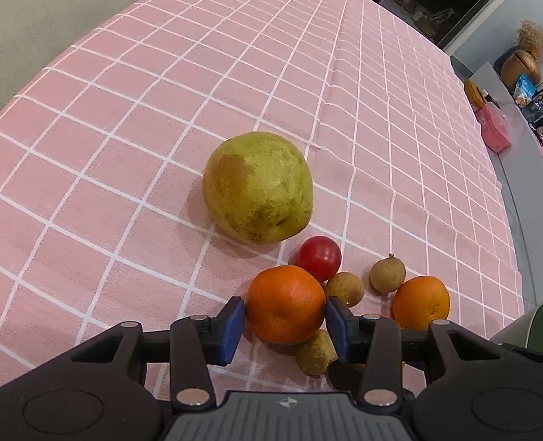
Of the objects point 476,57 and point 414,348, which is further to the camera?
point 476,57

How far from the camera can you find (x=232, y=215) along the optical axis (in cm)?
16.5

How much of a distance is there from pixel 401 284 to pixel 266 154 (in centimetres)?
13.3

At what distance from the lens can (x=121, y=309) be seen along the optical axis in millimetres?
152

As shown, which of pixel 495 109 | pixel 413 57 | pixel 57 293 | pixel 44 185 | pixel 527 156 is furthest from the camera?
pixel 495 109

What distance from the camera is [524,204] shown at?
1.354m

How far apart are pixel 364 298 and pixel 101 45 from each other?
0.317 meters

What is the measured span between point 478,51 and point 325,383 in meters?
3.013

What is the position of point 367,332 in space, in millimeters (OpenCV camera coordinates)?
(34, 40, 104)

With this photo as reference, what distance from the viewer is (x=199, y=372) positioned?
0.072m

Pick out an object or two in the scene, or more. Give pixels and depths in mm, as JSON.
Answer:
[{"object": "pink checked tablecloth", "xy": [115, 157], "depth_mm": 192}, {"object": "big green pear", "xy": [257, 187], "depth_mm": 157}, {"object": "red tomato", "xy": [320, 257], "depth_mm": 194}, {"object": "longan", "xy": [316, 352], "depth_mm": 163}]

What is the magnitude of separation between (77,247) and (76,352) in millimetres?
104

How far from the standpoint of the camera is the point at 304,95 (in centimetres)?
30.5

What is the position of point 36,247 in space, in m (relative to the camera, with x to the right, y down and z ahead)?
(-0.135, 0.014, 0.145)

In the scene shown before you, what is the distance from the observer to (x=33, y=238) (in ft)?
0.479

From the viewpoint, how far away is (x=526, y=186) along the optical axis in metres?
1.370

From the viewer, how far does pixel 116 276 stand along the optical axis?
0.523ft

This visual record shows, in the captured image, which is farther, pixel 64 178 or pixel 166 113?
pixel 166 113
